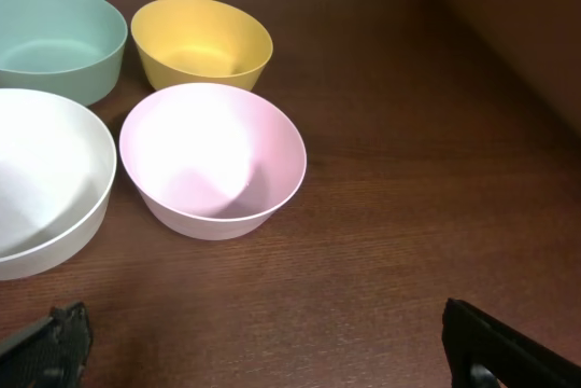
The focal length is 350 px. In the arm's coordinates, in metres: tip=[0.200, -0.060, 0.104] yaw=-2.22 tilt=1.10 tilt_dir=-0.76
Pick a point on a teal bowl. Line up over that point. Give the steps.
Teal bowl: pixel (37, 44)
Spot straight below the gripper: below the image
Error right in the image ≈ -0.179 m
Error up in the image ≈ 0.259 m
Image right, in the arm's axes = (cos(yaw), sin(yaw)) = (cos(-2.22), sin(-2.22)) = (-0.605, -0.797)
Image up, in the arm's axes = (-sin(yaw), cos(yaw)) = (0.797, -0.605)
Move = error right · image right + error up · image up = -0.179 · (-0.605, -0.797) + 0.259 · (0.797, -0.605) = (0.315, -0.014) m
Goal = tip + move = (0.200, -0.060) + (0.315, -0.014) = (0.515, -0.074) m
Length of the move = √(0.315² + (-0.014)²) = 0.315 m
Lined up to begin with (within 0.02 m)? 0.315 ≥ 0.02, so no
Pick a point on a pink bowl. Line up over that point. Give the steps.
Pink bowl: pixel (213, 156)
Spot straight below the gripper: below the image
Error right in the image ≈ -0.013 m
Error up in the image ≈ 0.163 m
Image right, in the arm's axes = (cos(yaw), sin(yaw)) = (cos(-2.22), sin(-2.22)) = (-0.605, -0.797)
Image up, in the arm's axes = (-sin(yaw), cos(yaw)) = (0.797, -0.605)
Move = error right · image right + error up · image up = -0.013 · (-0.605, -0.797) + 0.163 · (0.797, -0.605) = (0.138, -0.088) m
Goal = tip + move = (0.200, -0.060) + (0.138, -0.088) = (0.338, -0.148) m
Length of the move = √(0.138² + (-0.088)²) = 0.164 m
Lined up to begin with (within 0.02 m)? 0.164 ≥ 0.02, so no
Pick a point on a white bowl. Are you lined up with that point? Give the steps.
White bowl: pixel (9, 178)
Spot straight below the gripper: below the image
Error right in the image ≈ -0.147 m
Error up in the image ≈ 0.118 m
Image right, in the arm's axes = (cos(yaw), sin(yaw)) = (cos(-2.22), sin(-2.22)) = (-0.605, -0.797)
Image up, in the arm's axes = (-sin(yaw), cos(yaw)) = (0.797, -0.605)
Move = error right · image right + error up · image up = -0.147 · (-0.605, -0.797) + 0.118 · (0.797, -0.605) = (0.183, 0.046) m
Goal = tip + move = (0.200, -0.060) + (0.183, 0.046) = (0.383, -0.014) m
Length of the move = √(0.183² + 0.046²) = 0.189 m
Lined up (within 0.02 m)? 0.189 ≥ 0.02, so no
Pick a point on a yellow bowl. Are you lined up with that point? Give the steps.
Yellow bowl: pixel (202, 44)
Spot straight below the gripper: below the image
Error right in the image ≈ -0.038 m
Error up in the image ≈ 0.304 m
Image right, in the arm's axes = (cos(yaw), sin(yaw)) = (cos(-2.22), sin(-2.22)) = (-0.605, -0.797)
Image up, in the arm's axes = (-sin(yaw), cos(yaw)) = (0.797, -0.605)
Move = error right · image right + error up · image up = -0.038 · (-0.605, -0.797) + 0.304 · (0.797, -0.605) = (0.265, -0.154) m
Goal = tip + move = (0.200, -0.060) + (0.265, -0.154) = (0.465, -0.214) m
Length of the move = √(0.265² + (-0.154)²) = 0.306 m
Lined up (within 0.02 m)? 0.306 ≥ 0.02, so no
